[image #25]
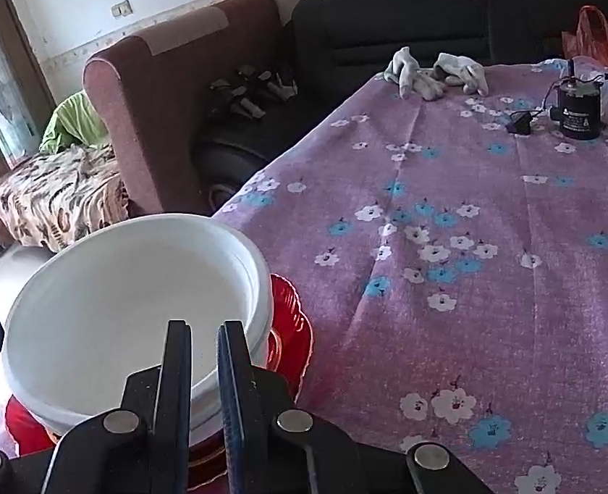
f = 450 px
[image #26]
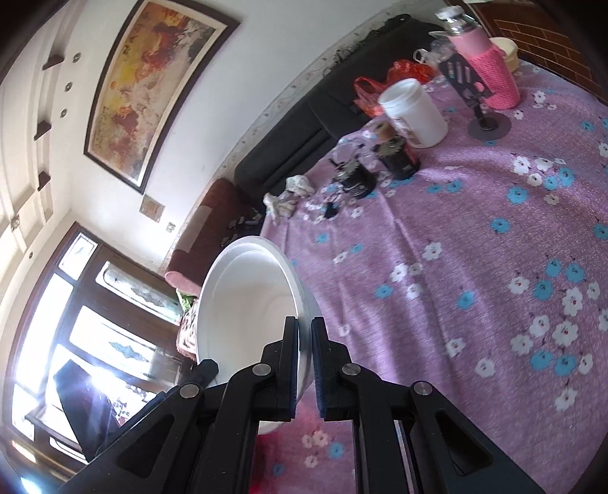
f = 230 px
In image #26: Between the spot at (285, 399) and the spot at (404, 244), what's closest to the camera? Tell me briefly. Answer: The spot at (285, 399).
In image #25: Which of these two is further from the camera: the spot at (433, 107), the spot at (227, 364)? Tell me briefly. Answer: It's the spot at (433, 107).
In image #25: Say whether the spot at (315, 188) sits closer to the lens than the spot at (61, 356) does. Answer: No.
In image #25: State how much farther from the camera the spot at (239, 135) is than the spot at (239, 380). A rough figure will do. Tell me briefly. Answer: Something like 132 centimetres.
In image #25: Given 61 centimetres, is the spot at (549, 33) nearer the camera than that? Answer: No.
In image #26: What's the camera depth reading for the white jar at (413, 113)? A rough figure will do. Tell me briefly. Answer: It's roughly 28 centimetres from the lens.
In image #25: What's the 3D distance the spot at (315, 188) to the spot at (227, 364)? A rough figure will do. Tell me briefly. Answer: I get 39 centimetres.
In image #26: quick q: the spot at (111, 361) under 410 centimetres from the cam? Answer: Yes.
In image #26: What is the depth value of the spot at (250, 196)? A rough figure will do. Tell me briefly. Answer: It's 168 centimetres away.
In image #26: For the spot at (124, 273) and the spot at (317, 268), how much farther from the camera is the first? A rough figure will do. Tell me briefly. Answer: The spot at (124, 273) is 224 centimetres farther back.
